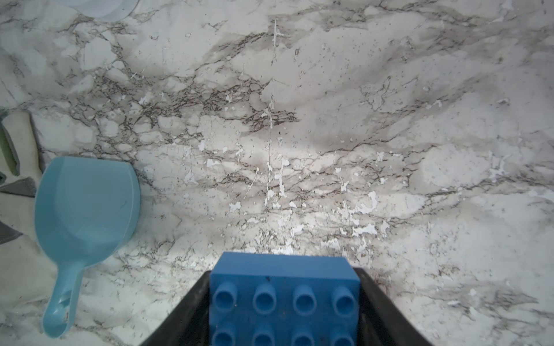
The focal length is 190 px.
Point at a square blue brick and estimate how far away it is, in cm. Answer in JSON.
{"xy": [283, 300], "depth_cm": 6.3}
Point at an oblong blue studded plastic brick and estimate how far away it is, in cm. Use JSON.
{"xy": [264, 300], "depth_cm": 6.3}
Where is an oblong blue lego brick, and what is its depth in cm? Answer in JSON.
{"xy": [224, 300], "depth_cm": 6.7}
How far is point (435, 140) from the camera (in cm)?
21.1
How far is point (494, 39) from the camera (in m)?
0.202
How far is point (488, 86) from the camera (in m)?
0.203
